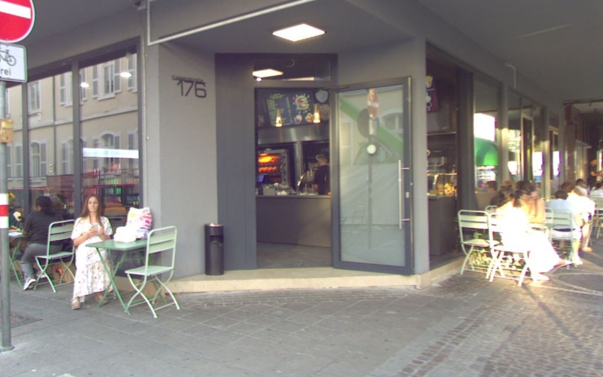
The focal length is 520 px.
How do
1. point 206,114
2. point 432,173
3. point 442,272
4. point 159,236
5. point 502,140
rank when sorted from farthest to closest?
point 502,140, point 442,272, point 432,173, point 206,114, point 159,236

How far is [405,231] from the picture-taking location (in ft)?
22.2

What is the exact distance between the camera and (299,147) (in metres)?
12.1

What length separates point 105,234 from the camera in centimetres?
599

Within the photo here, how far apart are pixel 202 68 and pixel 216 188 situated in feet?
4.90

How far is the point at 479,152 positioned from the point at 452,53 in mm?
1662

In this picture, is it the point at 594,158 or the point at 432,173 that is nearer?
the point at 432,173

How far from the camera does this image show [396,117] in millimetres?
6756

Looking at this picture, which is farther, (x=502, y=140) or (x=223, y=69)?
(x=502, y=140)

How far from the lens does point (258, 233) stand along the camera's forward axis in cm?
685

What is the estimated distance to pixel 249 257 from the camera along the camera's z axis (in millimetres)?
6845

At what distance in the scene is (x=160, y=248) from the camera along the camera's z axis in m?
5.26

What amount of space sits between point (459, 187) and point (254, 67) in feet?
16.1

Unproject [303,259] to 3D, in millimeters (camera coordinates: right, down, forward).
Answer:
(5, 1002, 7735)

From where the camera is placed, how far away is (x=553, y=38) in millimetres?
9127

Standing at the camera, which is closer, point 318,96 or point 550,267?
point 550,267

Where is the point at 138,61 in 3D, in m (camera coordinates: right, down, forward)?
(-1.94, -1.48, 6.05)

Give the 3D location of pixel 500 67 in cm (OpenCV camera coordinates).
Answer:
(347, -210, 997)

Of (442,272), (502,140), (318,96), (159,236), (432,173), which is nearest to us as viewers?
(159,236)

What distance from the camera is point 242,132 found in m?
6.79

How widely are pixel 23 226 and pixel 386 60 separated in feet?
17.2

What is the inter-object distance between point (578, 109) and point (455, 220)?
35.3ft

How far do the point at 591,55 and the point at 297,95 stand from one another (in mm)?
5377
